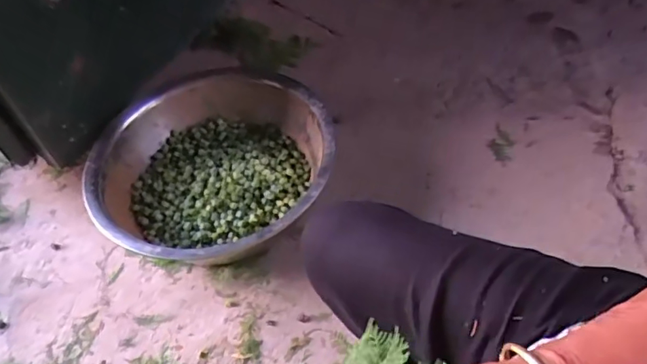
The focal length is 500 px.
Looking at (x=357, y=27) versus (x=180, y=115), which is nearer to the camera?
(x=180, y=115)

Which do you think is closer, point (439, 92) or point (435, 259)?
point (435, 259)

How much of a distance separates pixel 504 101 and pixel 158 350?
0.911 metres

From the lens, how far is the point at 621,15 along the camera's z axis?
1289 mm

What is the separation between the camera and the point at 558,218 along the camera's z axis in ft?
3.129

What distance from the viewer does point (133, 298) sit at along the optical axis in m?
0.916

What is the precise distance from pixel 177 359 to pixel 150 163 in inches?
16.49

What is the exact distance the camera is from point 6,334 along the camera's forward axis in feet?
2.891

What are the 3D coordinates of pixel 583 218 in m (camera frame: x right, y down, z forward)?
(0.485, 0.069, 0.941)

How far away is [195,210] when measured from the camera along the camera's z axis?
966 mm

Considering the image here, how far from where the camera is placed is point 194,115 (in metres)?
1.091

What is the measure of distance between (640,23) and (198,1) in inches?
43.77

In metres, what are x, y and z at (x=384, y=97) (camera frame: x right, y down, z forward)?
(0.155, -0.213, 1.276)

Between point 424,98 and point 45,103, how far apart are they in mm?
833

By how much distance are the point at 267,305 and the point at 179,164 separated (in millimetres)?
361

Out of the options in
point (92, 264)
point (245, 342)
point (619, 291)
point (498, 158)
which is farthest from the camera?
point (498, 158)

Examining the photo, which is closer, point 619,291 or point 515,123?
point 619,291

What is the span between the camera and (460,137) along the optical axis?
1.084 meters

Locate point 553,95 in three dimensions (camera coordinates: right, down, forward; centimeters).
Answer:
(53.5, -20.1, 117.3)

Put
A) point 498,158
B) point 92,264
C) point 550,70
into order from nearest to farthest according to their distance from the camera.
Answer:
point 92,264 < point 498,158 < point 550,70

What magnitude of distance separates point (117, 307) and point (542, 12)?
4.090 feet

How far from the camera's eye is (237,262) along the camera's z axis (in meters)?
0.927

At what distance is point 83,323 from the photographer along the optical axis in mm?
889
